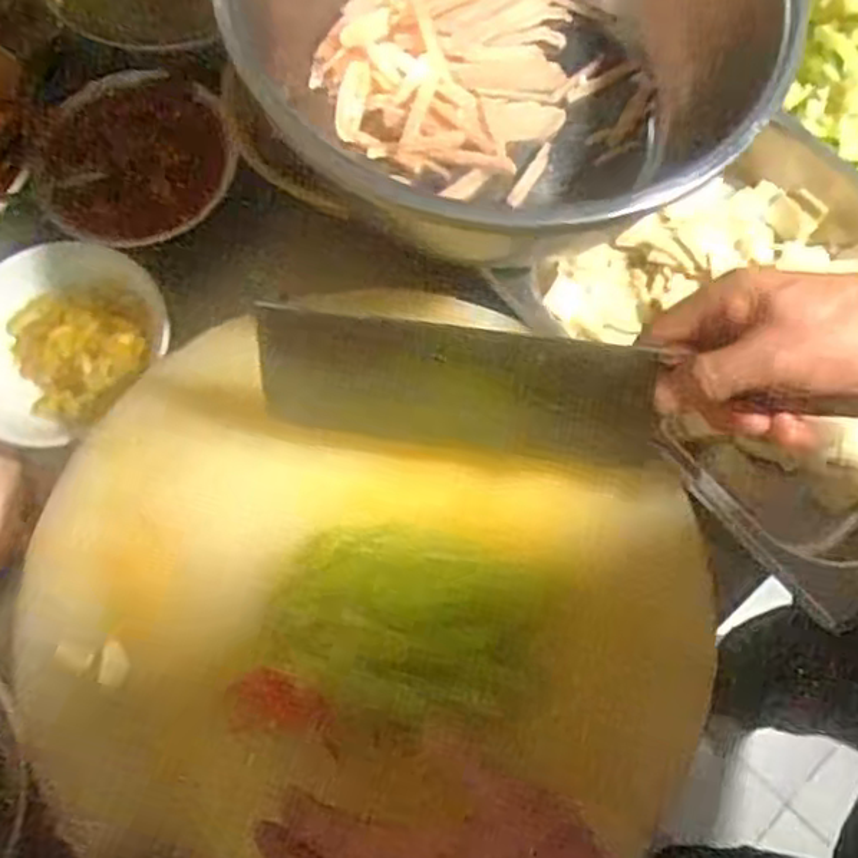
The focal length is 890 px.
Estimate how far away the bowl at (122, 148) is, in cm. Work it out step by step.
Edge pixels: (30, 162), (237, 161)
Real span ≈ 15.0 cm
Span in pixels = √((237 − 30)² + (162 − 161)²) = 207 px
Depth = focal length × real span ÷ span in pixels = 890 × 15.0 ÷ 207 = 64.5 cm
